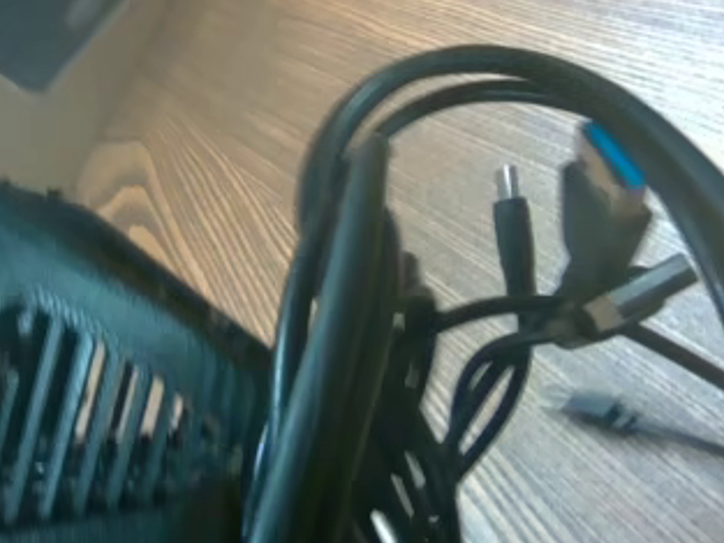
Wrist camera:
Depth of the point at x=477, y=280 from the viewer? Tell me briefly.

The point at x=477, y=280 sits 336 mm from the camera.

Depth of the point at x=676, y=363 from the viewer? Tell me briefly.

The point at x=676, y=363 sits 263 mm from the camera.

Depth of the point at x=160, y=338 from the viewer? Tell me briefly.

The point at x=160, y=338 sits 108 mm from the camera.

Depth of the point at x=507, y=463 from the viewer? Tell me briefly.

The point at x=507, y=463 sits 298 mm from the camera.

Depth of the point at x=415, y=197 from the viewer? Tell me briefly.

The point at x=415, y=197 sits 383 mm from the camera.

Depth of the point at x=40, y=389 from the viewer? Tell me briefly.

The point at x=40, y=389 sits 105 mm from the camera.

